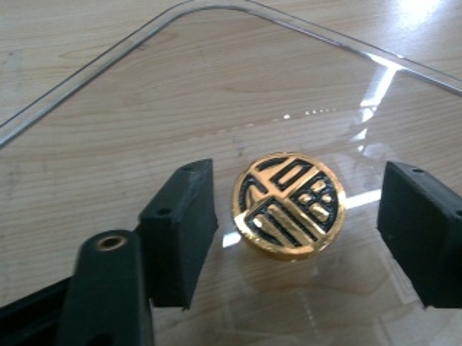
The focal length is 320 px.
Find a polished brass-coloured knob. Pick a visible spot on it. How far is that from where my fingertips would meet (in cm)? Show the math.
Where the fingertips would meet: at (296, 194), depth ≈ 11.4 cm
Polished brass-coloured knob: at (288, 196), depth ≈ 9.0 cm
Forward = object depth − fingertip depth = 9.0 − 11.4 = -2.4 cm
Right of the fingertips ≈ -0.4 cm
Down from the fingertips ≈ -0.1 cm
Straight-line distance = √(forward² + right² + down²) = √((-2.4)² + (-0.4)² + (-0.1)²) = 2.4 cm
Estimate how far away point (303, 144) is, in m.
0.143
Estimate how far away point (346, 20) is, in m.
0.198
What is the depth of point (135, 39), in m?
0.176
